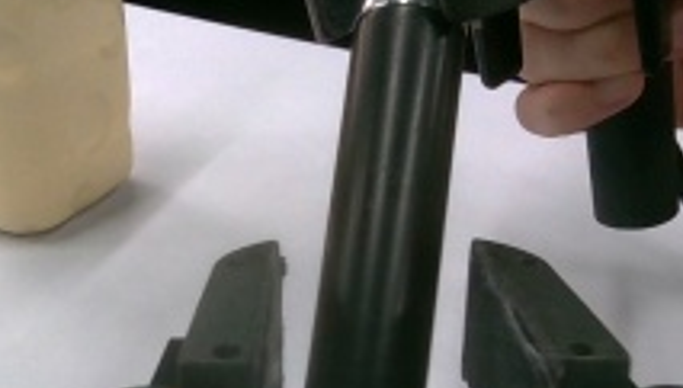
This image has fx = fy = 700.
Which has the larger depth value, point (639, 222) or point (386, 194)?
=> point (639, 222)
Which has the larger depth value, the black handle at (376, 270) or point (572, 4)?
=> point (572, 4)
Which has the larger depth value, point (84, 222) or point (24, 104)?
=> point (84, 222)
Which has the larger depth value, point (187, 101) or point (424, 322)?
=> point (187, 101)
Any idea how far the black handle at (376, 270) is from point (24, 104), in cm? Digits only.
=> 21.4
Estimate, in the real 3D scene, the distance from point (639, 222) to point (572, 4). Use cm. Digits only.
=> 7.6
